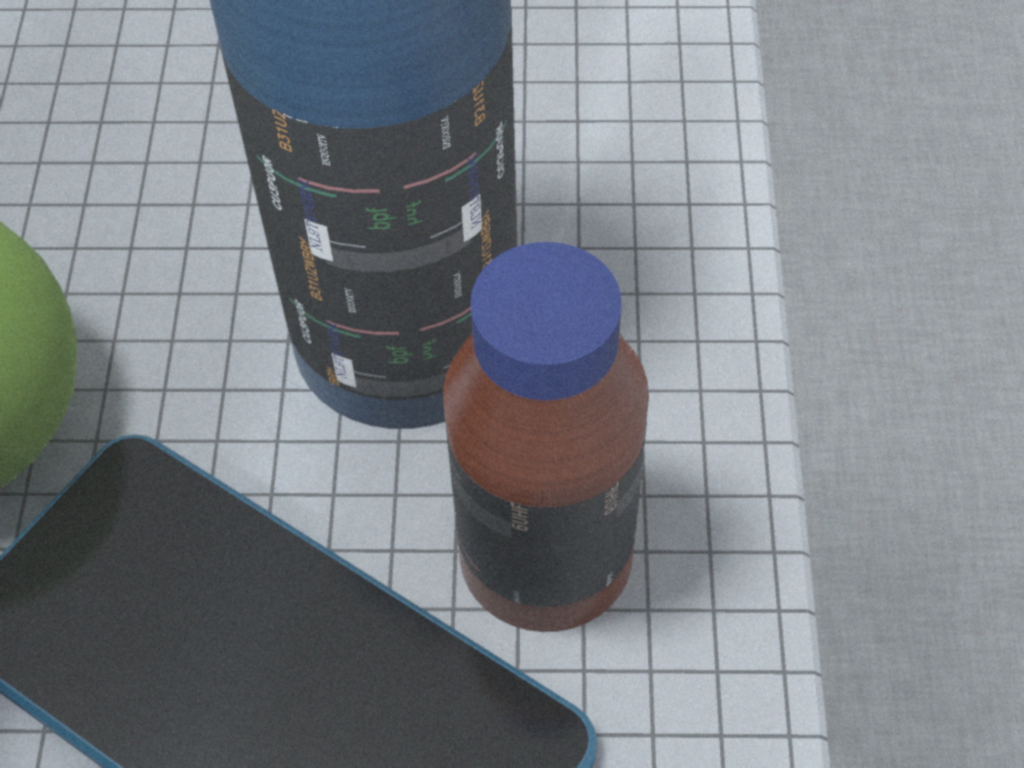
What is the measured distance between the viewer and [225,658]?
0.385 m

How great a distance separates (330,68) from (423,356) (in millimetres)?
104

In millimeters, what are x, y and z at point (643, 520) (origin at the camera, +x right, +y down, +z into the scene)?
(34, 35, 413)

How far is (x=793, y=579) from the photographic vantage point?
1.322 feet

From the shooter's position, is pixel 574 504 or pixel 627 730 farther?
pixel 627 730

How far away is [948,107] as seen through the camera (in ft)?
5.669

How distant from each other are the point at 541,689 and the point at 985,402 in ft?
4.032

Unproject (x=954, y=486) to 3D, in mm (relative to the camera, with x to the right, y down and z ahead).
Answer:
(410, 95, 1475)

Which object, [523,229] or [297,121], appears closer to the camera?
[297,121]

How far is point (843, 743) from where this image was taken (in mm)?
1343

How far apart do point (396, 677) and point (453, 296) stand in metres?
0.093

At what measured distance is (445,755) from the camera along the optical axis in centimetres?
37.1

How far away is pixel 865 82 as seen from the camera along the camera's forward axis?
5.741ft

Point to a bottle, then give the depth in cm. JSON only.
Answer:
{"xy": [546, 439], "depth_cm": 32.6}

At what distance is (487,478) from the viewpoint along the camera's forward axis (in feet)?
1.112

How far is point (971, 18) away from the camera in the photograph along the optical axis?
70.86 inches

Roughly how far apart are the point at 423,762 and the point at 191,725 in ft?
0.184
